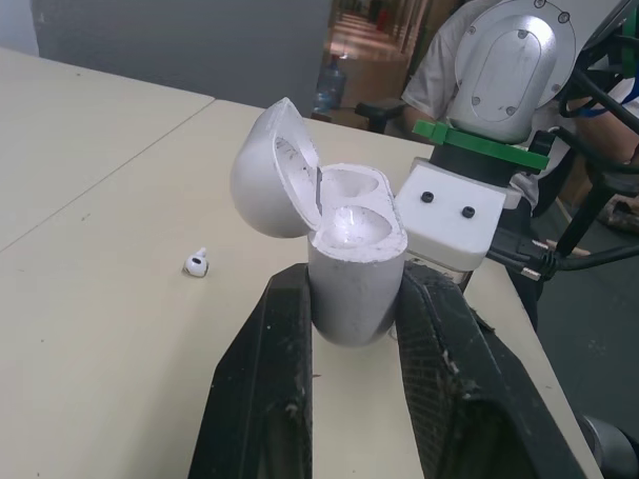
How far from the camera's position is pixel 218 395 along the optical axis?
0.062 m

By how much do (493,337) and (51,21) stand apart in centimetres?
98.0

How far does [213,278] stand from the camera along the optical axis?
288 mm

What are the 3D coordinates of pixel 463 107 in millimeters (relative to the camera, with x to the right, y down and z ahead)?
(72, -65, 205)

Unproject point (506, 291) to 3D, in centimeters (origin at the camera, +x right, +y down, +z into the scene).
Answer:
(15.6, 4.3, 34.2)

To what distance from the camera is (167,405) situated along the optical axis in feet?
0.665

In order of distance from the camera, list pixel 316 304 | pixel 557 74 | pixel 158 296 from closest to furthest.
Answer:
pixel 316 304 → pixel 557 74 → pixel 158 296

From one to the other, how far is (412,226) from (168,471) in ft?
0.484

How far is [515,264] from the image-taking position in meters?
0.211

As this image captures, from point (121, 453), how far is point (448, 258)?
0.165 m

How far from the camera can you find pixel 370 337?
0.089 m

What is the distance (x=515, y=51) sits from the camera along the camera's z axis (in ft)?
0.624

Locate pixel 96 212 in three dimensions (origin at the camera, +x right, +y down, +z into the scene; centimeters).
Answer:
(-18.1, -2.2, 33.6)

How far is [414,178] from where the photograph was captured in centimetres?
19.9

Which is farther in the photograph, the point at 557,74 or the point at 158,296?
the point at 158,296

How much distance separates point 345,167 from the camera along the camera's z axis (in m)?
0.108

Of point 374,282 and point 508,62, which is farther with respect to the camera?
point 508,62

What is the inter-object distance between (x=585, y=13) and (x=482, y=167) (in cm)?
7.9

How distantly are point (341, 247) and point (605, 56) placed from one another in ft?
0.719

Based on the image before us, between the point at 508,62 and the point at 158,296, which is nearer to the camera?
the point at 508,62

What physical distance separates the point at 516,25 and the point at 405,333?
176 mm

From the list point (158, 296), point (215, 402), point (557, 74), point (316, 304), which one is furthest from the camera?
point (158, 296)

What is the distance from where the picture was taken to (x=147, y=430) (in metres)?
0.191
